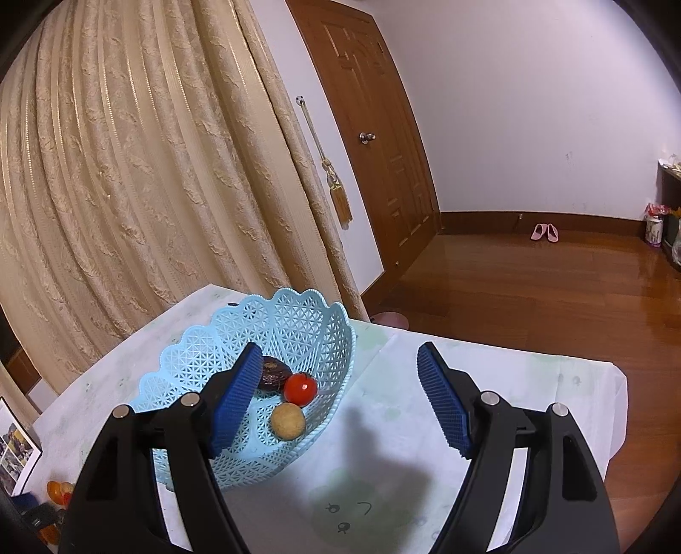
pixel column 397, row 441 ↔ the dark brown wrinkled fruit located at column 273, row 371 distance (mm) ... 113
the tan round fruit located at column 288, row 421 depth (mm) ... 162
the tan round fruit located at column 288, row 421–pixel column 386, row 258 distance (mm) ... 1543
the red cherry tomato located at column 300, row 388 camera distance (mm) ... 186
